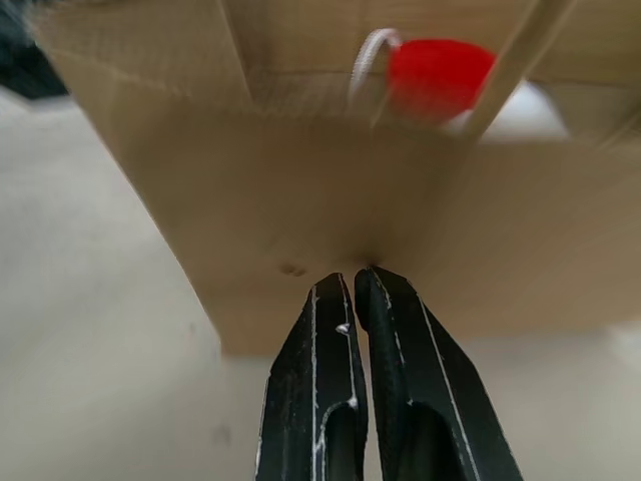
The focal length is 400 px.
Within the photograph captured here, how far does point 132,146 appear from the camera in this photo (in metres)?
0.07

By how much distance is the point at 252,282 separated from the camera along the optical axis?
4.12 inches

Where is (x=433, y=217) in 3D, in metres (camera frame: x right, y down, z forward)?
(0.026, -0.005, 0.086)

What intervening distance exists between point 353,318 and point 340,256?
0.96 inches

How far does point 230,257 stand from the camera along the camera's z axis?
0.10 meters

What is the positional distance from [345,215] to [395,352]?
31mm

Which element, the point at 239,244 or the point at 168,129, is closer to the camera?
the point at 168,129

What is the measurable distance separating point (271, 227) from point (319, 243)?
1.2 cm

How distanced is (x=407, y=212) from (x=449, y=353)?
0.03m

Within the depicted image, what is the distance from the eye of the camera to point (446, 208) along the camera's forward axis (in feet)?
0.28

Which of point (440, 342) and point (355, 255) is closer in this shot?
point (440, 342)

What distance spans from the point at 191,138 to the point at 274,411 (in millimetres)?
47

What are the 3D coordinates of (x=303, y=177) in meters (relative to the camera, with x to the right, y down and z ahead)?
(-0.002, -0.012, 0.074)

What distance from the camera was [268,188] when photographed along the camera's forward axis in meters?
0.08

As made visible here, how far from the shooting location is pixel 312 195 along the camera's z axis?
7.8 cm

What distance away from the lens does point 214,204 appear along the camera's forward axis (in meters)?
0.08

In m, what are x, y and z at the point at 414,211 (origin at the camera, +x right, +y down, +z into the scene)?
(0.021, -0.006, 0.084)

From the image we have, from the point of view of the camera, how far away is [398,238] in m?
0.09

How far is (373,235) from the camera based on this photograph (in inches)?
3.51

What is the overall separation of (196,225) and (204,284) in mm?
24
